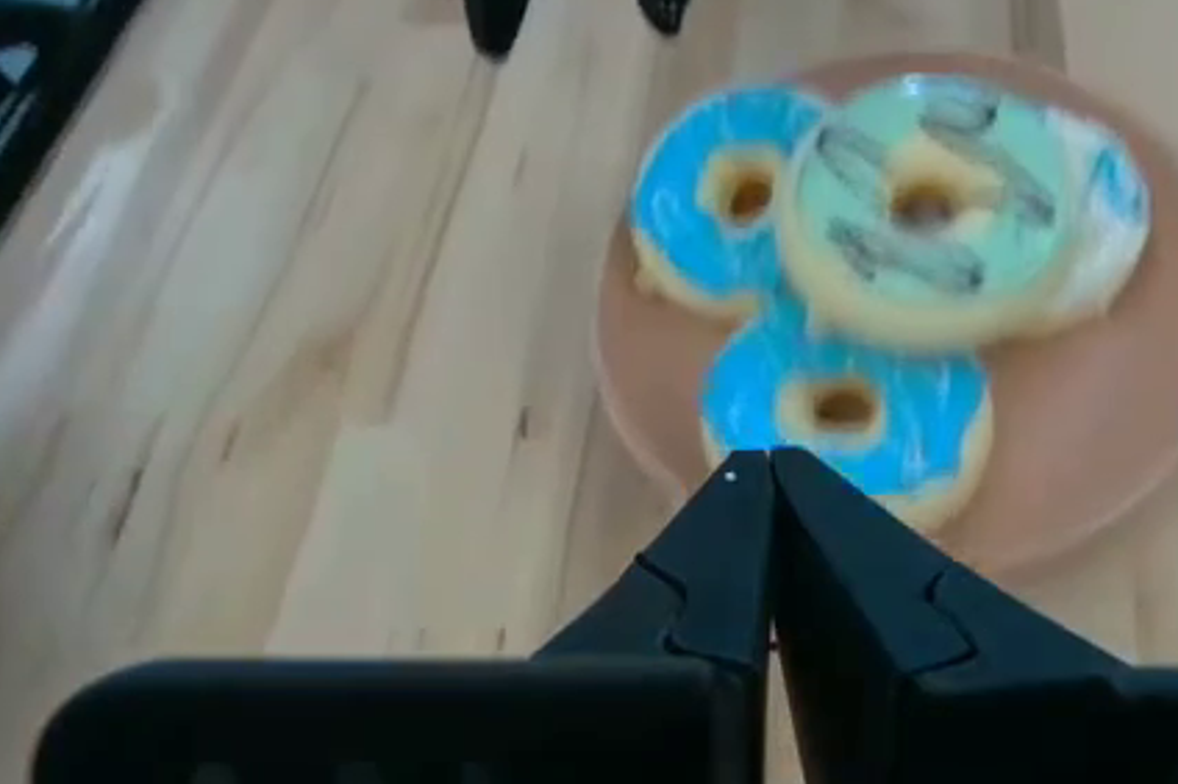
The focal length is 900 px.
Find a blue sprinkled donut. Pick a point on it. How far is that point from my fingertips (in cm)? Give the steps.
Where the fingertips would meet: at (776, 496), depth ≈ 11.0 cm
Blue sprinkled donut: at (715, 165), depth ≈ 29.5 cm
Forward = object depth - fingertip depth = 29.5 - 11.0 = 18.5 cm
Right of the fingertips ≈ -0.3 cm
Down from the fingertips ≈ -7.6 cm
Total distance = √(forward² + right² + down²) = √(18.5² + (-0.3)² + (-7.6)²) = 20.0 cm
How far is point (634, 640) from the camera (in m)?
0.062
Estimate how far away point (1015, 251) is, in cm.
23.0
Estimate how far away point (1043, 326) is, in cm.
26.3
